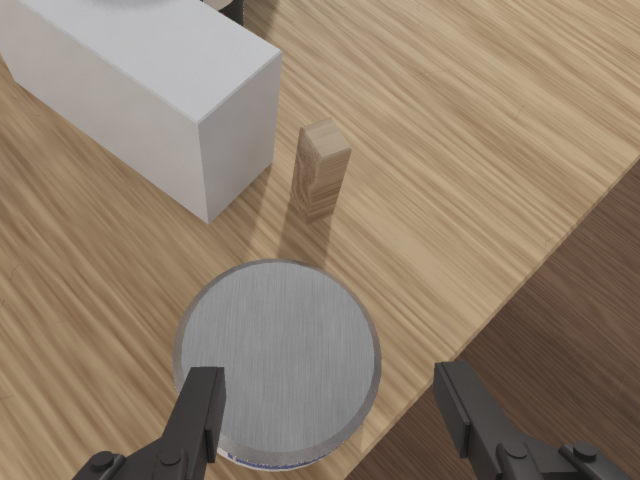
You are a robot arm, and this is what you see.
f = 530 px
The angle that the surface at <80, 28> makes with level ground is 0 degrees.
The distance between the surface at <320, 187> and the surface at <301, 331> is 72 millimeters.
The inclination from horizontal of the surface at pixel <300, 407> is 0 degrees.
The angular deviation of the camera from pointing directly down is 29 degrees.
